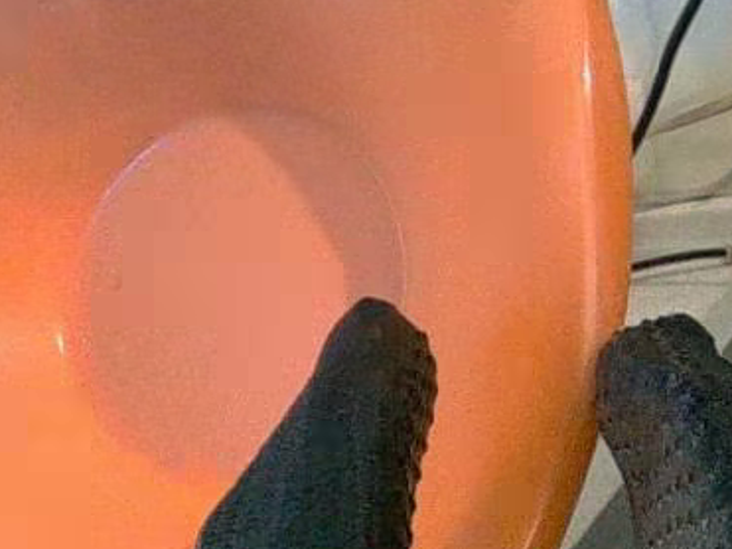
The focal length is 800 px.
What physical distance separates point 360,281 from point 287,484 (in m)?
0.105

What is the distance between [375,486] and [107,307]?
156 mm

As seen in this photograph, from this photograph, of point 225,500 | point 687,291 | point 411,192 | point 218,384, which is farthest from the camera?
point 687,291

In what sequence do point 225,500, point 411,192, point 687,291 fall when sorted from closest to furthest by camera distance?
point 225,500
point 411,192
point 687,291

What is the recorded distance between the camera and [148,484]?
0.623 ft

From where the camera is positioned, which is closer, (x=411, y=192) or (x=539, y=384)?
(x=539, y=384)

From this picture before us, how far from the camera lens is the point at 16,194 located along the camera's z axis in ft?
0.702

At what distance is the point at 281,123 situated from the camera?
0.615ft

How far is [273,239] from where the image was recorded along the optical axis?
187mm

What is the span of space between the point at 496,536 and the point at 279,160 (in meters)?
0.110

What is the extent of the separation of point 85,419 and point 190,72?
3.49 inches

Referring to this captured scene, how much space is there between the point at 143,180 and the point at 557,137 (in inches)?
5.04

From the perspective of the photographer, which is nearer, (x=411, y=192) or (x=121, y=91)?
(x=411, y=192)

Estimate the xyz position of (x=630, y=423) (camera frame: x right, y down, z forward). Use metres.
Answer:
(0.031, 0.017, 0.088)

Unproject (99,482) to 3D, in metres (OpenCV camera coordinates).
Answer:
(-0.062, 0.049, 0.191)

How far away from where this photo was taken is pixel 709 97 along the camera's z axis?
0.455 meters

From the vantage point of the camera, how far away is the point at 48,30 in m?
0.204

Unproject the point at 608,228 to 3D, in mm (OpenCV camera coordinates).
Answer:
(33, -6, 103)

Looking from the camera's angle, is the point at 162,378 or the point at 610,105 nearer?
the point at 610,105

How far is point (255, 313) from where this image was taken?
0.613 ft

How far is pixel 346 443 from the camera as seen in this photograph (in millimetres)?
72

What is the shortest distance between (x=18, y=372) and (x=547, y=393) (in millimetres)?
151

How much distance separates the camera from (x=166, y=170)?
0.205m
